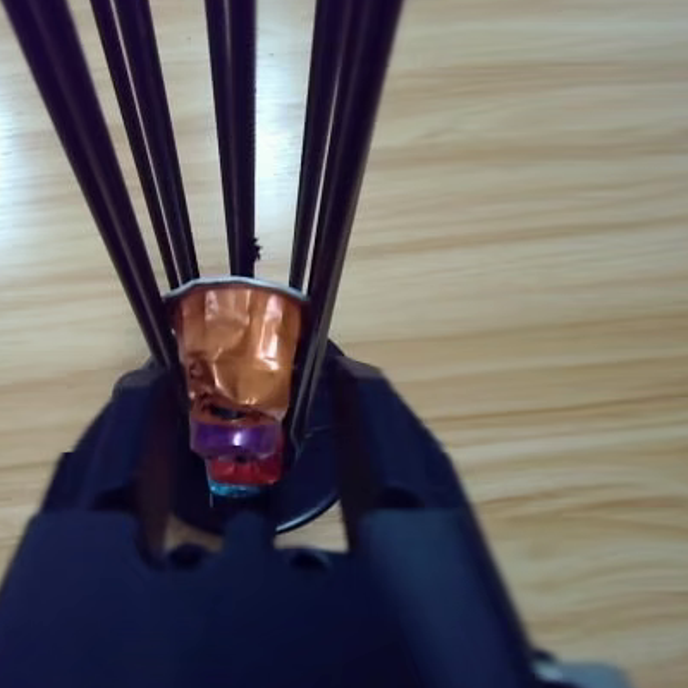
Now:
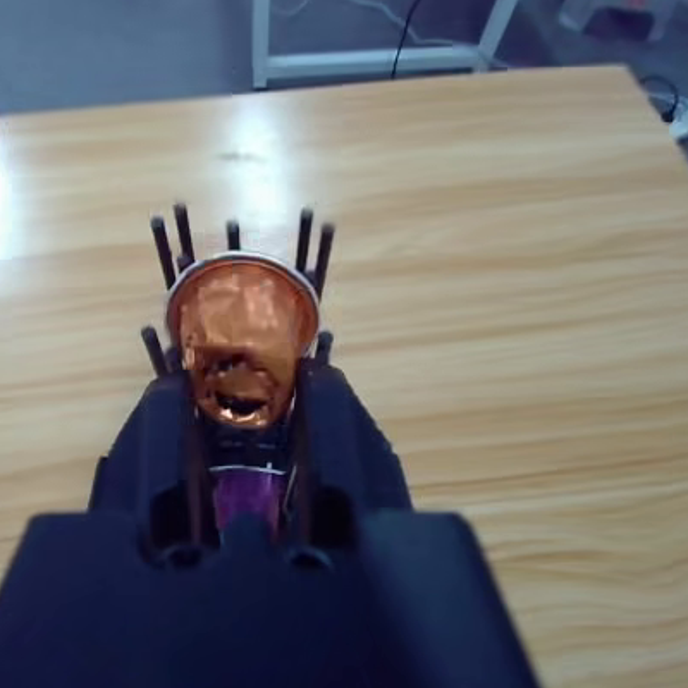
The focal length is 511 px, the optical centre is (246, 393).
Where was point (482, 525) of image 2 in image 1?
[542, 465]
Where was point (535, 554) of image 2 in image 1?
[610, 502]
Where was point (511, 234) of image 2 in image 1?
[573, 120]
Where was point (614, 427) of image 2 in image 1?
out of view
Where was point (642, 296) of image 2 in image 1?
out of view
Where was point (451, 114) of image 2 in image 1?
out of view
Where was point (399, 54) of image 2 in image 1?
out of view
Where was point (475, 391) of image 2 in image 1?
[532, 302]
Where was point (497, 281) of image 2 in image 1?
[558, 173]
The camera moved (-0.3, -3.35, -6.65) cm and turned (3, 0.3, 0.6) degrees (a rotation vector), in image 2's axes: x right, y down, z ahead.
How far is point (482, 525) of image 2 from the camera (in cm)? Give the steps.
Match in image 1: (542, 465)
Lens distortion: small
Corrected for the turn = (542, 465) rotated by (-3, -0.3, -0.6) degrees = (542, 489)
Disparity in x = 542 - 482 = 60 px
Pixels from centre = 542 - 246 = 296 px
Depth = (focal length * move right - pixels from centre * move ahead) / disparity = (511 * (-0.3) - 296 * (-6.65)) / 60 = (-153.3 - (-1968.4)) / 60 = 1815.1 / 60 = 30.3 cm
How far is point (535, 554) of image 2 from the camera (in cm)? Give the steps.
Match in image 1: (610, 502)
Lens distortion: small
Corrected for the turn = (610, 502) rotated by (-3, -0.3, -0.6) degrees = (612, 526)
Disparity in x = 612 - 535 = 77 px
Pixels from centre = 612 - 246 = 366 px
Depth = (focal length * move right - pixels from centre * move ahead) / disparity = (511 * (-0.3) - 366 * (-6.65)) / 77 = (-153.3 - (-2433.9)) / 77 = 2280.6 / 77 = 29.6 cm
